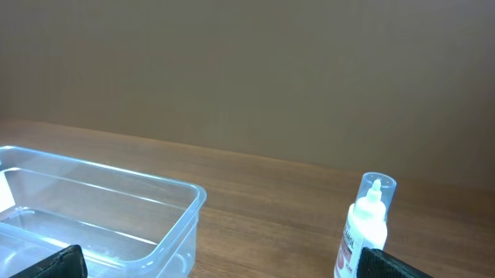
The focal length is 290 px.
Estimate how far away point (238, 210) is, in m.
0.450
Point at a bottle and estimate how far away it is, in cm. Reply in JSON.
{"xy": [365, 231], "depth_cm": 26.6}
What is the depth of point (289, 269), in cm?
34.1
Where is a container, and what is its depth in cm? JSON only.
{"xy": [40, 201], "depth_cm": 40.7}
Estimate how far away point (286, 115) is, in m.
0.598
